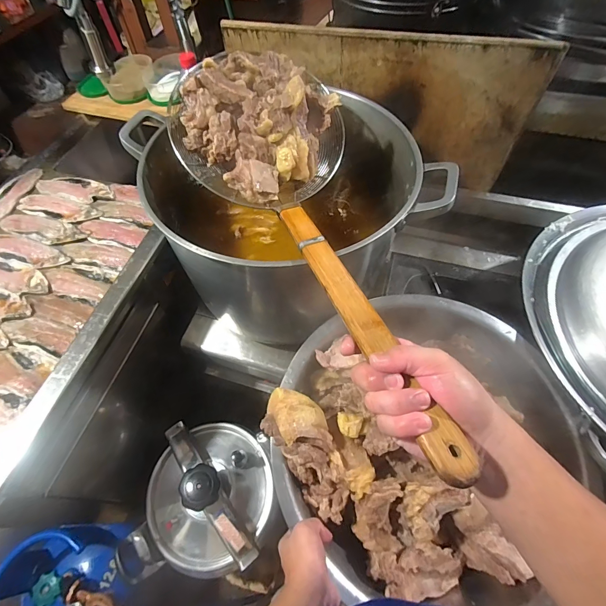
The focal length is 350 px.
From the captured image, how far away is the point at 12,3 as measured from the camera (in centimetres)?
144.0

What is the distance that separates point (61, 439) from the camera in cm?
55.7

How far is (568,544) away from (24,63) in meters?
2.585

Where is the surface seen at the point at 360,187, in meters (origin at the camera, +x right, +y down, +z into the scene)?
(0.118, -0.241, 0.719)

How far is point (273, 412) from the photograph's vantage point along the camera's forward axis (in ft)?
1.751

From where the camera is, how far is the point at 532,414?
1.867ft

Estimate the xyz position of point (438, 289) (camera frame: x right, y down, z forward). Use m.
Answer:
(0.309, -0.034, 0.815)

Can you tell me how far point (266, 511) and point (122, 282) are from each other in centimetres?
52.4

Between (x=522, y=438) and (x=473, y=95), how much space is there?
0.627 metres

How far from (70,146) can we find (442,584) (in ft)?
4.516

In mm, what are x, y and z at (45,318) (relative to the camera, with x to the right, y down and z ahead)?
(-523, 29, 690)

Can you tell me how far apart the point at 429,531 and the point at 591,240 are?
1.791ft

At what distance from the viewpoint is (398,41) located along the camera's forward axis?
0.595 meters

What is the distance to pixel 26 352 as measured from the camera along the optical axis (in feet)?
2.136

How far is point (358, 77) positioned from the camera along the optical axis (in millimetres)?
662

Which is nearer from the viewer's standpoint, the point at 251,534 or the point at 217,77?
the point at 217,77

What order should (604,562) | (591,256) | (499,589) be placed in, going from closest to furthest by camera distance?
(604,562), (499,589), (591,256)

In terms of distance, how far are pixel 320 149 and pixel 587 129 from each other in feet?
1.849

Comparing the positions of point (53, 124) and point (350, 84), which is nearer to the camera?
point (350, 84)

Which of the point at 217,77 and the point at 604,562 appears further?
the point at 217,77

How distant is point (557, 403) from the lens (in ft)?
1.842

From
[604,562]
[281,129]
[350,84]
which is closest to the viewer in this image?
[604,562]

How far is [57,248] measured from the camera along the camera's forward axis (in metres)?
0.777
